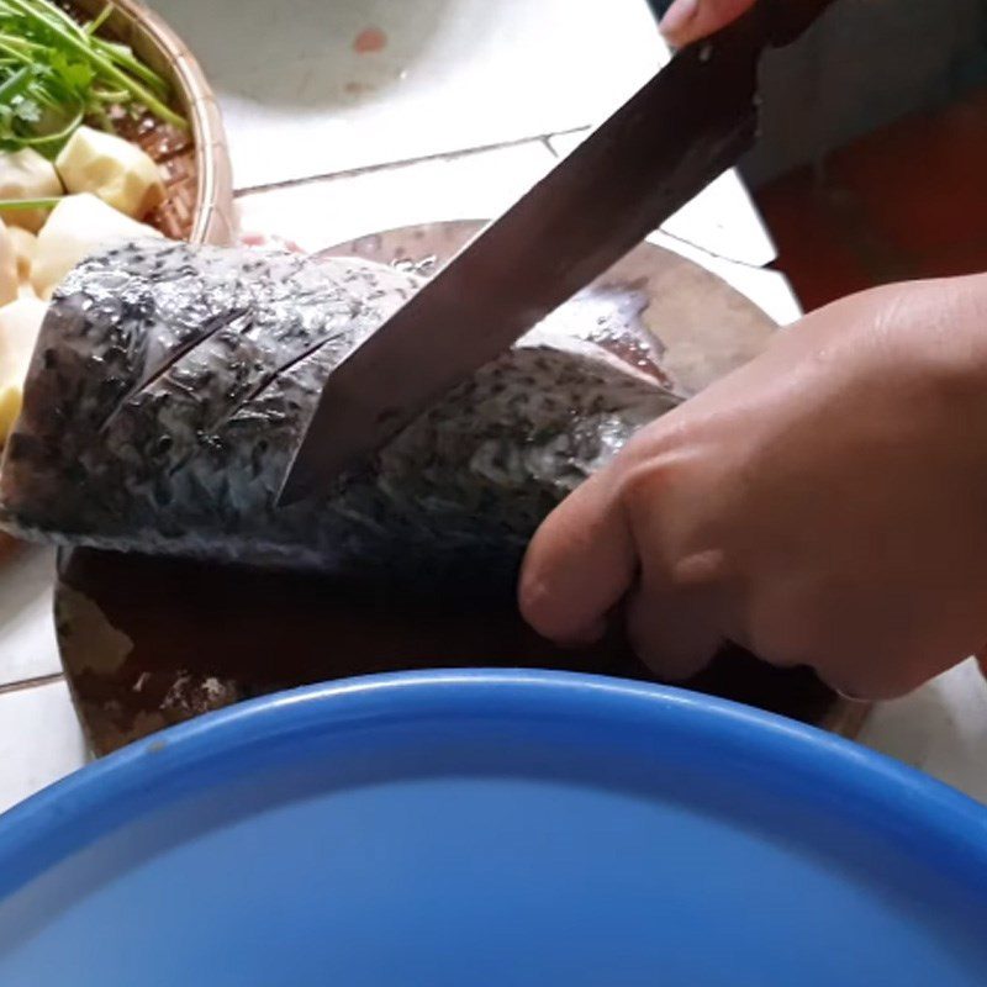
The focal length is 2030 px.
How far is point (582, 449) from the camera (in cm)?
74.7
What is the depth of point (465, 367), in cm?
75.3
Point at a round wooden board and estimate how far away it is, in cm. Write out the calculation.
Position in the image: (376, 629)
Opposite edges: (74, 697), (771, 327)
Apparent size = √((771 − 74)² + (697 − 327)²) = 789 px
True size ≈ 30.0 cm
Distance = focal length × true size ÷ apparent size = 2030 × 30.0 ÷ 789 = 77.2 cm
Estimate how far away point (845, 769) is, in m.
0.597
